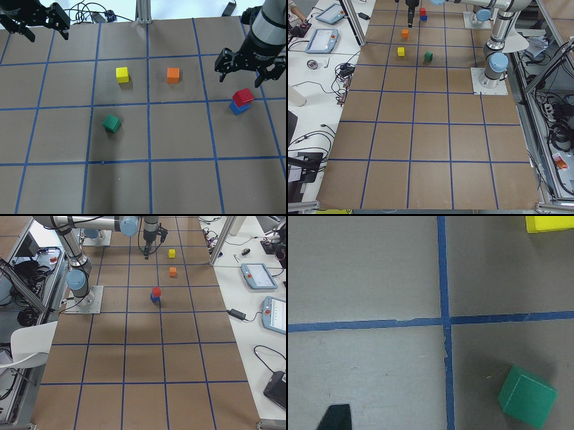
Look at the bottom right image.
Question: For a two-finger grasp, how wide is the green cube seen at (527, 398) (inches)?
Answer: 2.5 inches.

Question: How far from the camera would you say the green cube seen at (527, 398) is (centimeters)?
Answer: 48.0 centimeters.

